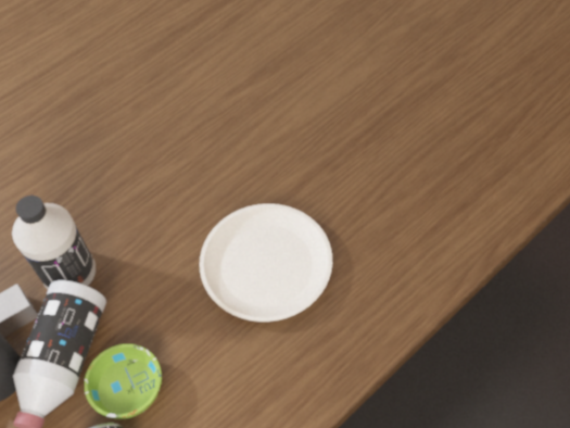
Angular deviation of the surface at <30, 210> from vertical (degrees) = 89
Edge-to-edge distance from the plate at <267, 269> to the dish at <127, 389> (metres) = 0.100
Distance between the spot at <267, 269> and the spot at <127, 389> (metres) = 0.225
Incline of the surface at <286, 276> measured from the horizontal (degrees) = 0
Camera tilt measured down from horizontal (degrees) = 59
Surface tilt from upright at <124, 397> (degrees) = 90
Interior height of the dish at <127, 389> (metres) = 0.022
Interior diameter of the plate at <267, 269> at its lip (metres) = 0.158
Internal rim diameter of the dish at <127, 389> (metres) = 0.081
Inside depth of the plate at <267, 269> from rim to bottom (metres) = 0.014
